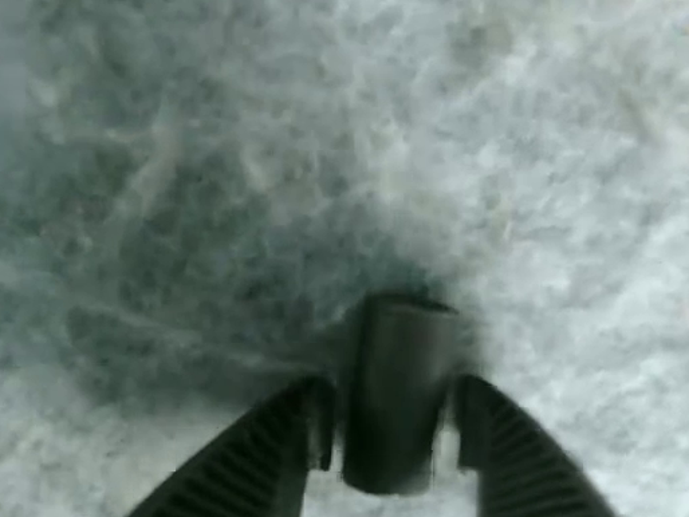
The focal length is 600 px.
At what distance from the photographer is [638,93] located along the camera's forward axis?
102 mm

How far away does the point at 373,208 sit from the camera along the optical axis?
10.5 cm

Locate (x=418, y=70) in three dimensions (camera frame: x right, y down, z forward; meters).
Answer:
(0.013, -0.032, 0.103)

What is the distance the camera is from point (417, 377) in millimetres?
102

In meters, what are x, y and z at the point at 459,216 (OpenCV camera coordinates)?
(0.020, -0.007, 0.105)

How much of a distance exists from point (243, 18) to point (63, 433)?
78mm

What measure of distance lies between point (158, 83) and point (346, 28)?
0.106 ft

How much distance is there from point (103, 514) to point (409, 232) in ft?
0.249

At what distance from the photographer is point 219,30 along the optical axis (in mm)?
103

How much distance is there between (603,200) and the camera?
0.104 m

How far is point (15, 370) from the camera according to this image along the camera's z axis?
0.359ft

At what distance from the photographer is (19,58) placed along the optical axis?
10.4 centimetres

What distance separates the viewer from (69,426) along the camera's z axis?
0.110m
